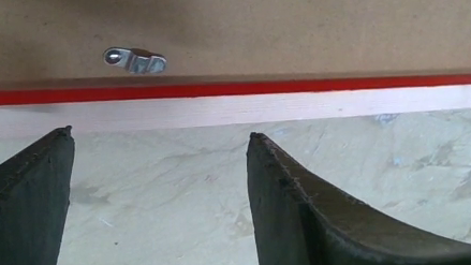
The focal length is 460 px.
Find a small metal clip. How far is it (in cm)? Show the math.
Location: (142, 62)
Edges: (104, 58), (166, 63)
Size in the image = √((166 - 104)² + (63 - 58)²) = 62 px
Real size ≈ 2.3 cm
Distance from the camera = focal length × real size / size in the image = 460 × 2.3 / 62 = 17.1 cm
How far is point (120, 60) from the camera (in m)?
0.163
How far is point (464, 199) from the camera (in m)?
0.334
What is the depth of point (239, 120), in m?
0.186
